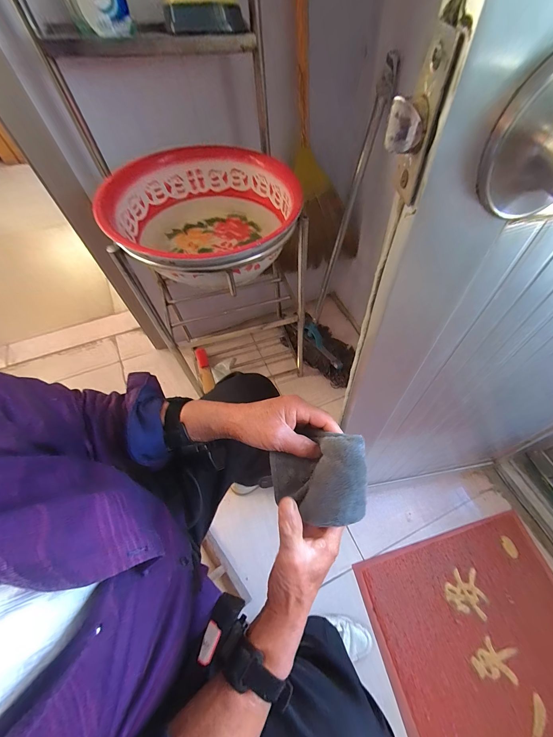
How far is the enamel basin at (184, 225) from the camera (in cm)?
60.6
